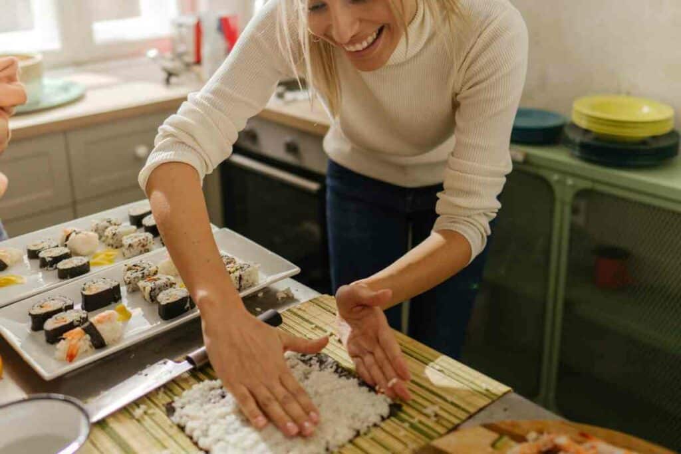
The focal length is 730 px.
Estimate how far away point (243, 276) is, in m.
1.238
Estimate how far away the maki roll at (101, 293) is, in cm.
118.0
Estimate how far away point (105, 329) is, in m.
1.075
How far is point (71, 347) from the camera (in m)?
1.054
